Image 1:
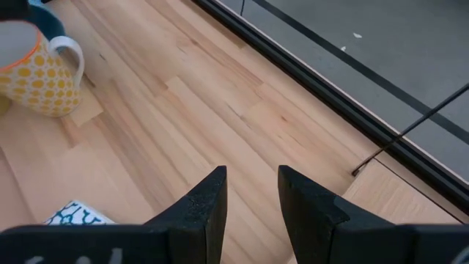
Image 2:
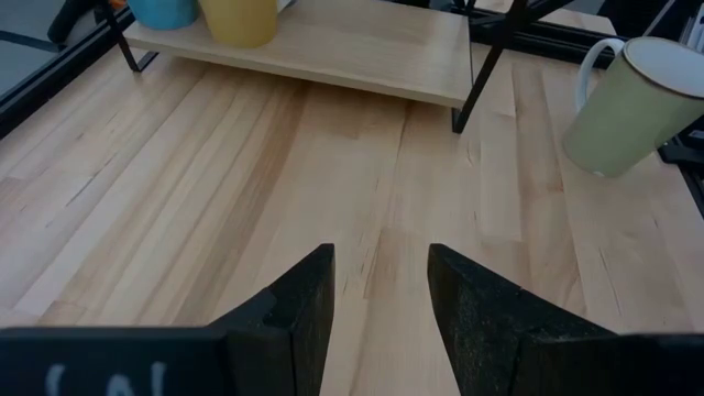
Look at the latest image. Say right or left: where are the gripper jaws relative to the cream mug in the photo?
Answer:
Left
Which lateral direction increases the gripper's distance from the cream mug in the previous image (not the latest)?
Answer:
Right
